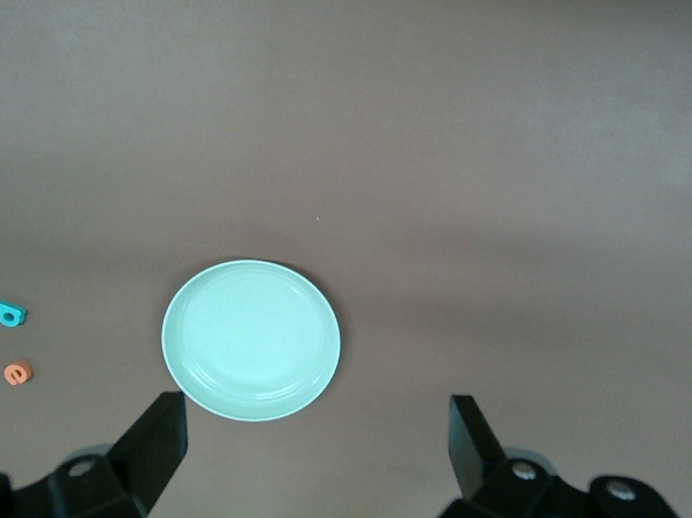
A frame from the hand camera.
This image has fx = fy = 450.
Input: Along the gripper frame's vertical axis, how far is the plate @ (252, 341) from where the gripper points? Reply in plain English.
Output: The up/down move of the end effector in its own frame that lines it up with the plate @ (252, 341) is 0.10 m down.
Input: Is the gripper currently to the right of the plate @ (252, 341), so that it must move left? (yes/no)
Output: Yes.
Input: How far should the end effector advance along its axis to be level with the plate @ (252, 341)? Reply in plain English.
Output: To be level with the plate @ (252, 341), the gripper must still advance 0.35 m.
